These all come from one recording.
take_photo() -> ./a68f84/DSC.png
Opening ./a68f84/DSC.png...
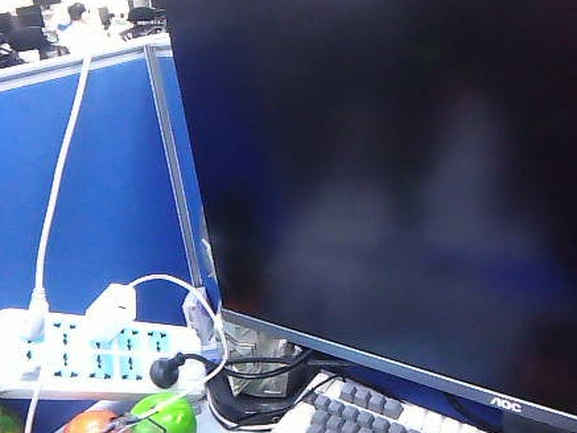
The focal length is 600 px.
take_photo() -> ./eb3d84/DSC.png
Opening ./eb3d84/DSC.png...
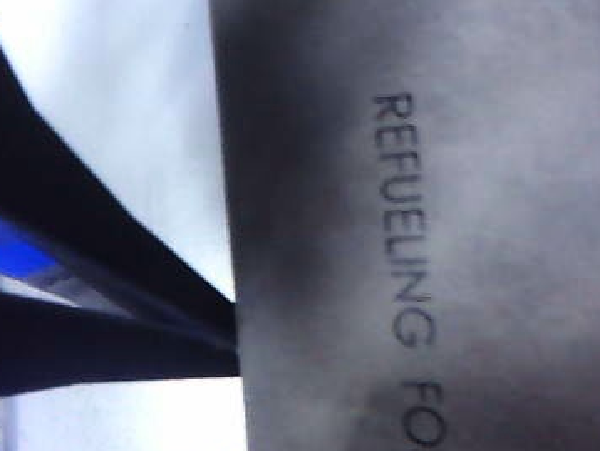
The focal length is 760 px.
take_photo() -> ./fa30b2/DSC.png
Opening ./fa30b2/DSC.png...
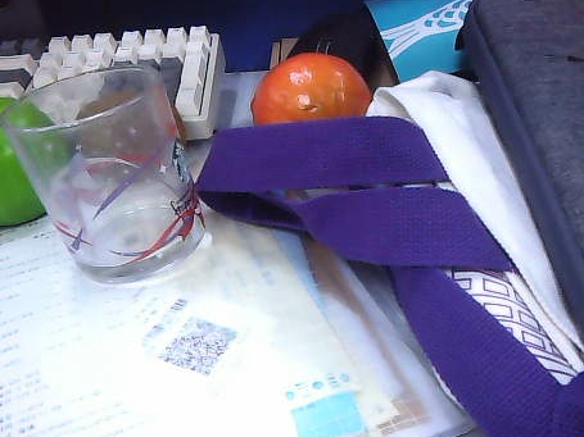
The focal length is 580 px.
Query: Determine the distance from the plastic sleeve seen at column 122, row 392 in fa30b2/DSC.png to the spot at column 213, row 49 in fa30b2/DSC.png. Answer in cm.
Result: 32.7 cm
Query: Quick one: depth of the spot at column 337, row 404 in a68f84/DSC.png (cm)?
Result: 70.3 cm
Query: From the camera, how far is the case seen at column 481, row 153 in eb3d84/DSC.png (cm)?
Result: 10.2 cm
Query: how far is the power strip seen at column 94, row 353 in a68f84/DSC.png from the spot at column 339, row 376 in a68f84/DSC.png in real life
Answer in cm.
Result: 30.2 cm
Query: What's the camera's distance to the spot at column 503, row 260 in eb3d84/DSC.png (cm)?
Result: 10.2 cm
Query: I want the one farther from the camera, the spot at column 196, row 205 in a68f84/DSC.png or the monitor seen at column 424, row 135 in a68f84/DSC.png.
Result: the spot at column 196, row 205 in a68f84/DSC.png
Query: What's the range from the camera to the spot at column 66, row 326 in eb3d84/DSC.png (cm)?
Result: 10.9 cm
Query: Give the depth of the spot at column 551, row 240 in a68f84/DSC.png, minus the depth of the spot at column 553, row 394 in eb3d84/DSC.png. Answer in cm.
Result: 31.2 cm
